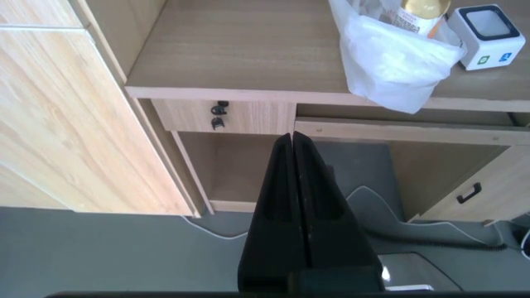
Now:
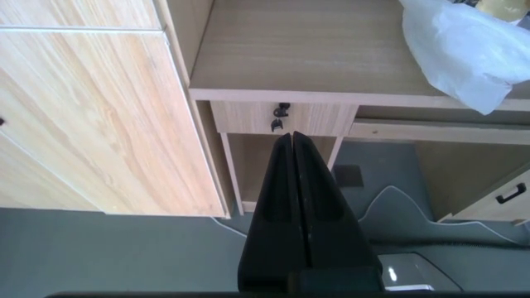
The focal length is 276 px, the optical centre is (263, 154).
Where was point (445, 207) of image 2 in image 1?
[414, 207]
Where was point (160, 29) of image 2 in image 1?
[81, 27]
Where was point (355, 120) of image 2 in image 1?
[297, 118]
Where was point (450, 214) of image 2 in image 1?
[417, 215]
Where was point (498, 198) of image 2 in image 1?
[458, 198]
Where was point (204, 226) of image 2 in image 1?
[175, 225]
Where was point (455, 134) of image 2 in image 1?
[399, 133]
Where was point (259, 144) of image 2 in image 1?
[231, 144]
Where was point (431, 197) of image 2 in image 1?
[401, 197]
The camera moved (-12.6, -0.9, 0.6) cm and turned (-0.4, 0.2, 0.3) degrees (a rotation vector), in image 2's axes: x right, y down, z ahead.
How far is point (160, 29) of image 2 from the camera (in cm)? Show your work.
Match in image 1: (81, 27)
Lens distortion: small
Corrected for the turn = (81, 27) rotated by (0.4, -0.2, -0.3) degrees = (78, 25)
Shift in x = 78 − 160 = -82 px
Pixels from centre = 78 − 263 = -185 px
Depth = (focal length × move right − pixels from centre × move ahead) / shift = (276 × (-12.6) − (-185) × 0.6) / (-82) = (-3477.6 − (-111)) / (-82) = -3366.6 / (-82) = 41.1 cm
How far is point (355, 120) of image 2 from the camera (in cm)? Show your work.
Match in image 1: (297, 118)
Lens distortion: small
Corrected for the turn = (297, 118) rotated by (0.4, -0.2, -0.3) degrees = (296, 116)
Shift in x = 296 − 355 = -59 px
Pixels from centre = 296 − 263 = 33 px
Depth = (focal length × move right − pixels from centre × move ahead) / shift = (276 × (-12.6) − 33 × 0.6) / (-59) = (-3477.6 − 19.8) / (-59) = -3497.4 / (-59) = 59.3 cm
